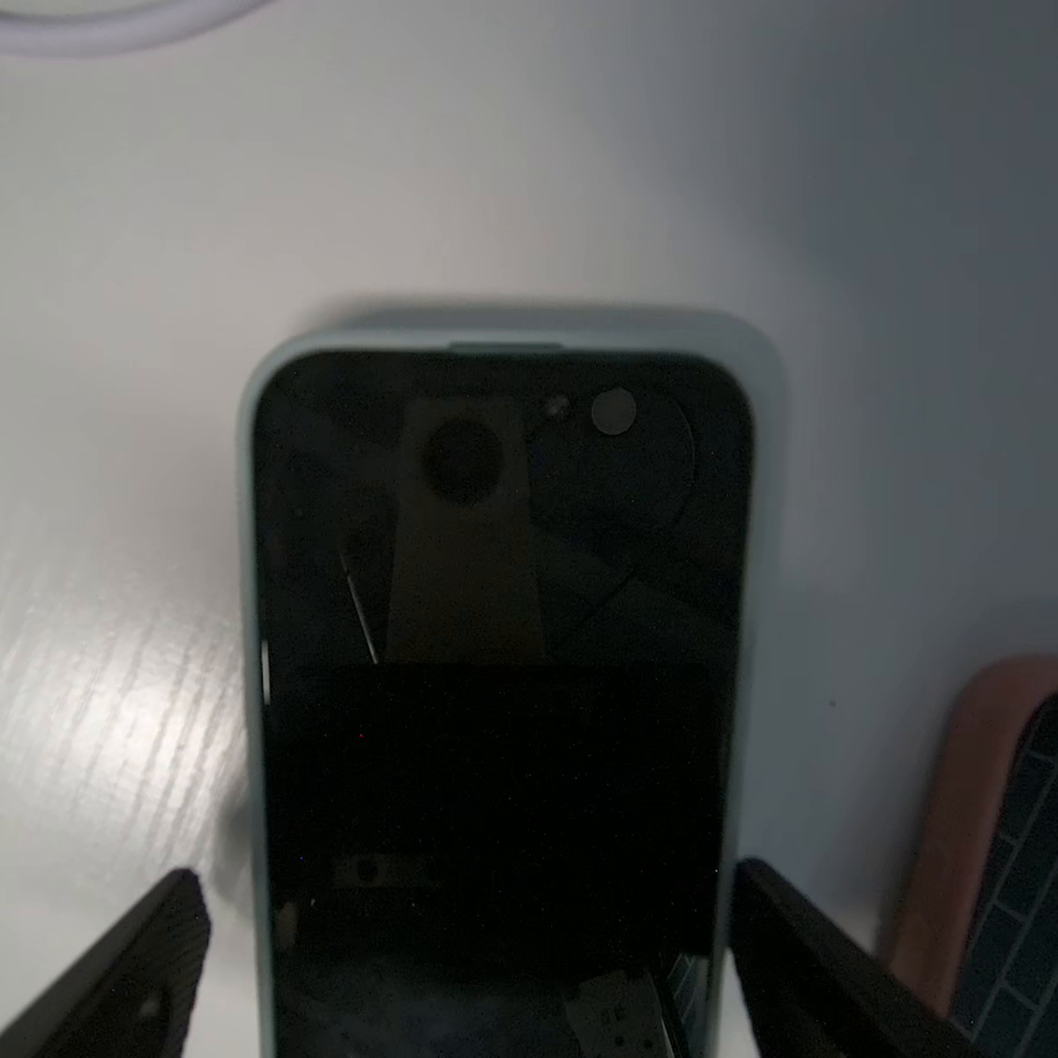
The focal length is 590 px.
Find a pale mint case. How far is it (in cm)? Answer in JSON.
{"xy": [474, 332], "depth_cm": 9.3}
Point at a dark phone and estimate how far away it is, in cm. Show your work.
Position in the image: (504, 504)
Endpoints: (264, 704), (733, 704)
Span in the image = 733 − 264 = 469 px
Real span ≈ 7.3 cm
Distance from the camera = focal length × real span ÷ span in the image = 590 × 7.3 ÷ 469 = 9.2 cm
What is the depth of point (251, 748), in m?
0.093
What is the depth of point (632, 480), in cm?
8.9
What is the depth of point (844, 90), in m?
0.090
